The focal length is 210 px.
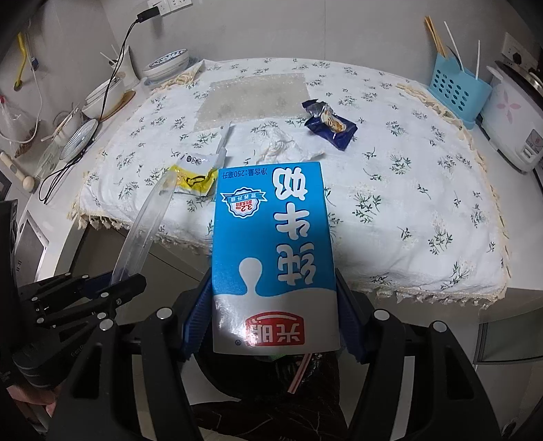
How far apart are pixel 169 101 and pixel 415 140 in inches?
21.82

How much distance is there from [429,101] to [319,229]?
19.38 inches

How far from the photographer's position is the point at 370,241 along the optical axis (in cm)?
21.7

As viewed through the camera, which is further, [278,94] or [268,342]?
[278,94]

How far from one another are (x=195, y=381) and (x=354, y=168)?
3.913 ft

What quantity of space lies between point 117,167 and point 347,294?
0.450 metres

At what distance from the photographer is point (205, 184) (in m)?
0.264

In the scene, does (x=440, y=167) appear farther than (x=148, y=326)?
Yes

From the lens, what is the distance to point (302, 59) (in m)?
0.467

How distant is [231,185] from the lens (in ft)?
0.401

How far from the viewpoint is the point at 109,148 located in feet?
1.230

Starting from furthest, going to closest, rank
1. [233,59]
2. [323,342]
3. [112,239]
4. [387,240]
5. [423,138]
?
[233,59] → [112,239] → [423,138] → [387,240] → [323,342]

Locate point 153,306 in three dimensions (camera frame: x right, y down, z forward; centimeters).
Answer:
(-43.1, 31.1, 63.7)

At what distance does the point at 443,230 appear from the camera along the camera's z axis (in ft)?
0.687

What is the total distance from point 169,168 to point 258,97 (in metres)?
0.224

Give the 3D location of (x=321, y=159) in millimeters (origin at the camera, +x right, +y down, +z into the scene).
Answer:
(68, -84, 279)

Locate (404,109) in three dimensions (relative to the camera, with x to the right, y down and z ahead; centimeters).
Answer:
(26.9, -22.6, 32.7)

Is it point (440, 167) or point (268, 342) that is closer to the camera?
point (268, 342)

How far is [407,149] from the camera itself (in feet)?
0.905

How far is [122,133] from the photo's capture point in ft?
1.288

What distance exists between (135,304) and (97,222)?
350 millimetres

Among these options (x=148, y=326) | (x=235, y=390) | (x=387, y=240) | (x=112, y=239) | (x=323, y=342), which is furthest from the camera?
(x=112, y=239)

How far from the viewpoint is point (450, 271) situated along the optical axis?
0.184m
